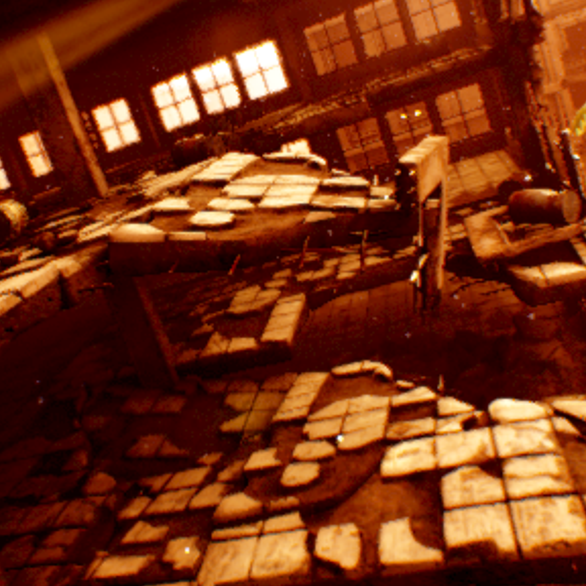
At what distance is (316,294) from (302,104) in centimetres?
714

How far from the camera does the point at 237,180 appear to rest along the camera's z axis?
775 cm

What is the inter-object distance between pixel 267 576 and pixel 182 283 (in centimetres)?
1083

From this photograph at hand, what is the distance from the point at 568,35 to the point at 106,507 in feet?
128

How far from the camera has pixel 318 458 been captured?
7494mm

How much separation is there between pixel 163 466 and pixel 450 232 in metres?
7.21

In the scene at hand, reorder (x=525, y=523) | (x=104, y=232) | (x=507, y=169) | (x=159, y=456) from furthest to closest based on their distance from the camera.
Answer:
(x=507, y=169) > (x=159, y=456) > (x=104, y=232) > (x=525, y=523)

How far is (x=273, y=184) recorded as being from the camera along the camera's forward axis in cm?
753

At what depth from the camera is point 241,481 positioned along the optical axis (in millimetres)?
7728

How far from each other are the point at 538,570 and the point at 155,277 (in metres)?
13.4

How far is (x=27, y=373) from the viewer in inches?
519

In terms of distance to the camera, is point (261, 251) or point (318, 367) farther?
point (318, 367)

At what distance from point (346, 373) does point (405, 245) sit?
3836 mm

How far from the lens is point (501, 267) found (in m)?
10.6

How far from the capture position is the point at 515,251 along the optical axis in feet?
33.1

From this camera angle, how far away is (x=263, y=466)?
7672 mm

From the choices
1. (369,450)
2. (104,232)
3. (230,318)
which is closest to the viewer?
(104,232)

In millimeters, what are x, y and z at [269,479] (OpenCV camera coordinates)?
(-298, 2009, 7475)

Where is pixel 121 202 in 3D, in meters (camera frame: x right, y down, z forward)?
(-2.43, -1.29, 8.86)

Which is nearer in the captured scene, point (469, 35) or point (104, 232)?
point (104, 232)

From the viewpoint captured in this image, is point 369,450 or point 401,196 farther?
point 369,450

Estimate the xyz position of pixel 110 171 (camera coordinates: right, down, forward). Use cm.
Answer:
(-528, -352, 1806)

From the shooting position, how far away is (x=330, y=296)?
12683mm
